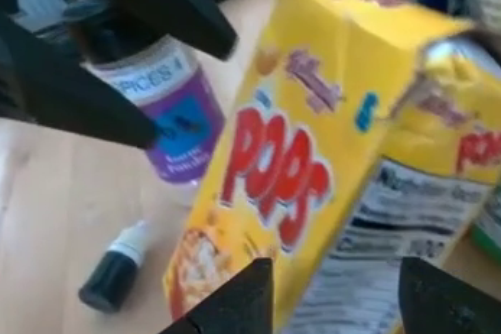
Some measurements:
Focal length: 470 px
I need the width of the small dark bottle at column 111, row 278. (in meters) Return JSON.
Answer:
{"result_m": 0.019}
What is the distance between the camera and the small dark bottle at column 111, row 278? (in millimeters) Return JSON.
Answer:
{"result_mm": 216}
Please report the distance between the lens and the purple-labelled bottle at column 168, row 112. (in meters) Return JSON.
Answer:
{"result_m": 0.214}
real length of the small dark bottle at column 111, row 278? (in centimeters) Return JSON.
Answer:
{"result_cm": 5.0}
